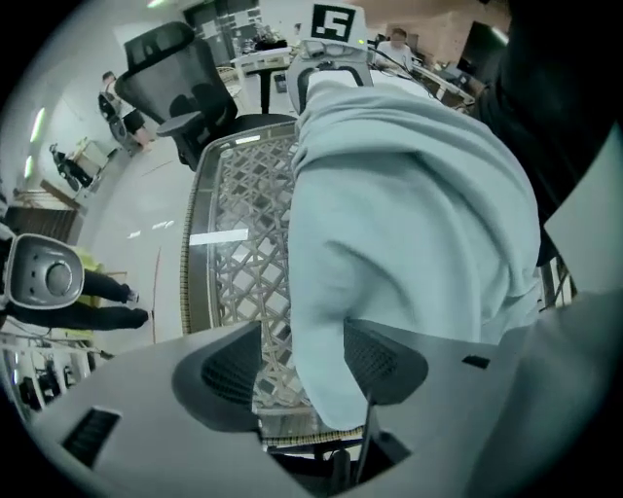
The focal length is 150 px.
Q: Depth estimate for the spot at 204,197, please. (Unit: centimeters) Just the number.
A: 25.2
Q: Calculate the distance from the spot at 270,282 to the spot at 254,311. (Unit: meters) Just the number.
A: 0.048
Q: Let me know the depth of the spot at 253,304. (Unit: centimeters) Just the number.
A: 19.7
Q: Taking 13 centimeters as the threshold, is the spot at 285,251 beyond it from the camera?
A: Yep.
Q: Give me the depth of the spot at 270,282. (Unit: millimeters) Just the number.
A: 207
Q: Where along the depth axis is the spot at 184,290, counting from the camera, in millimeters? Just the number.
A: 190
